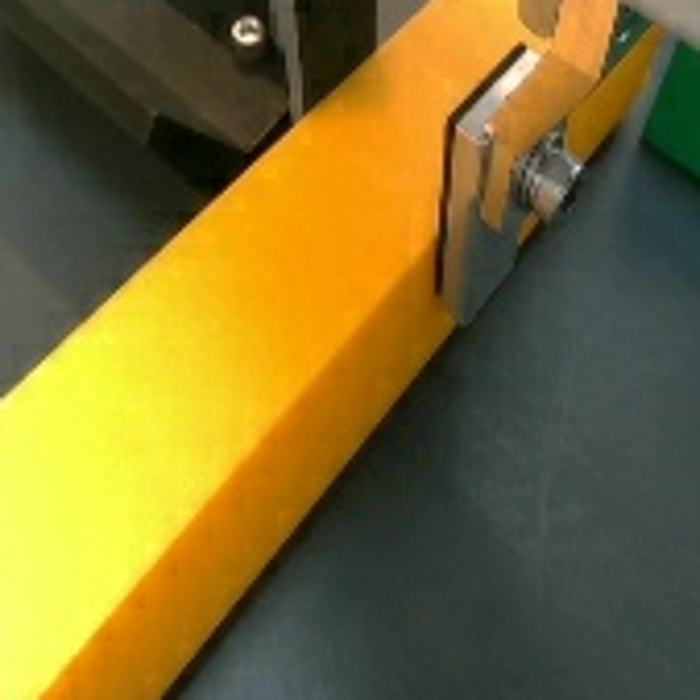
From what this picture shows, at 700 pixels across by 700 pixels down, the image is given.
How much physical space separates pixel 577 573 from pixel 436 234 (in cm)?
6.9

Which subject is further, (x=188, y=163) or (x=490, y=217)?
(x=188, y=163)

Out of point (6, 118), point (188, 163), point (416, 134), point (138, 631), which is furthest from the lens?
point (6, 118)

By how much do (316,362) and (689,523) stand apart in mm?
98

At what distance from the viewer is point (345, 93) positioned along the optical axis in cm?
14.0

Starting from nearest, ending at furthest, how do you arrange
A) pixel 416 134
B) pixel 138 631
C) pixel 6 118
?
pixel 138 631
pixel 416 134
pixel 6 118

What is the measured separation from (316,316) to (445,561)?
0.057m

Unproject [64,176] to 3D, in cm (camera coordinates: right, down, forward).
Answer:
(-8.5, -3.9, 19.2)

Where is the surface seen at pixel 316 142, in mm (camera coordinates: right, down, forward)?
(-7, -33, 135)

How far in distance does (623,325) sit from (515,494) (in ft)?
0.164

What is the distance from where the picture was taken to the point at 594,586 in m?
0.145

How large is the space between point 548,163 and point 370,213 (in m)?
0.037

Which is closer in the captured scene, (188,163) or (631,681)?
(631,681)

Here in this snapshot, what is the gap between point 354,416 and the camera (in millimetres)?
136

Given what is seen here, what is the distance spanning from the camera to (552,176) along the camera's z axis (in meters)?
0.103

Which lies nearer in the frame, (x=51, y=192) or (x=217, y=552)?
(x=217, y=552)

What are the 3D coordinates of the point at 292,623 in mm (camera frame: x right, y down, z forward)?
(-13, 45, 142)

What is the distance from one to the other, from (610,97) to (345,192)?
0.089 metres

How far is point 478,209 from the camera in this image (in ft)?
0.375

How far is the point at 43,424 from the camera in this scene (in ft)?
0.357

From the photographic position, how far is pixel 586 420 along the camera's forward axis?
162mm

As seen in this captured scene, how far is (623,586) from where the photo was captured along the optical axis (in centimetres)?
14.5

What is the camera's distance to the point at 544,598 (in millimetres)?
144
